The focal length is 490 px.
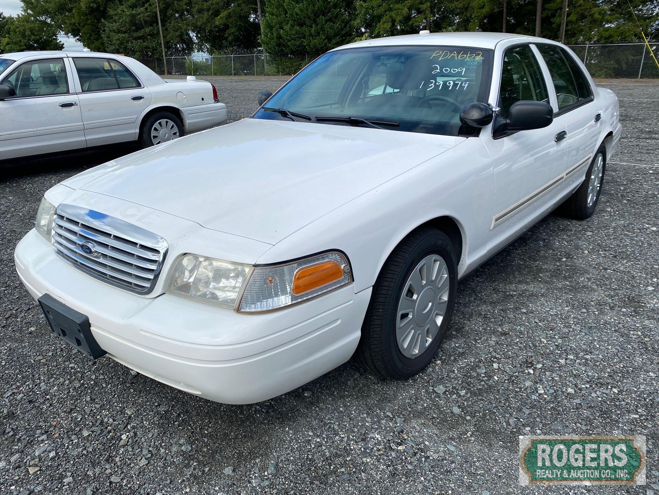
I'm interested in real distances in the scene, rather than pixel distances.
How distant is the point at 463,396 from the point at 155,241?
1613 millimetres

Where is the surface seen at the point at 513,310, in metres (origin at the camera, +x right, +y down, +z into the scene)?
(1.19, 0.41, 3.20)

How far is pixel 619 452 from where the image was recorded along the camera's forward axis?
2086 mm

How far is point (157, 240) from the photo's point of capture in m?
1.92

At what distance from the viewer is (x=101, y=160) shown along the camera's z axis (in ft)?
24.6

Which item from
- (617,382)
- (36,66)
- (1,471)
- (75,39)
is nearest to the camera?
(1,471)

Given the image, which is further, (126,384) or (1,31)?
(1,31)

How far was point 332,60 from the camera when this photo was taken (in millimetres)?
3656

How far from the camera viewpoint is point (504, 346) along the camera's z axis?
282 centimetres

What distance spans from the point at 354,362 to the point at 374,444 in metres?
0.57

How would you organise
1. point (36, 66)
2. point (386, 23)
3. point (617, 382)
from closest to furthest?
point (617, 382), point (36, 66), point (386, 23)

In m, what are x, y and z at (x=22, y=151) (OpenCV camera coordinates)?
(-3.77, -1.18, 6.07)

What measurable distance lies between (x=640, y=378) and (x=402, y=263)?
144 centimetres

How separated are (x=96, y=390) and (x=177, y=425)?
1.79 feet

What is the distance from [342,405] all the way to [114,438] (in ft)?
3.40

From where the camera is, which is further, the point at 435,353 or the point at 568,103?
the point at 568,103

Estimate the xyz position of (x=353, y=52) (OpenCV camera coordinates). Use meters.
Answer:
(0.18, -1.41, 3.57)

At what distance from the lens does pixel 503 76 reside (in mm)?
3021

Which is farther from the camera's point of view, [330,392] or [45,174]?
[45,174]

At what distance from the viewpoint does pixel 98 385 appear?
2.52 m

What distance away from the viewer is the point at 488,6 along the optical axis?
27.6m

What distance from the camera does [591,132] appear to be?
413 cm

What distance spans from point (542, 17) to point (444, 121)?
101ft
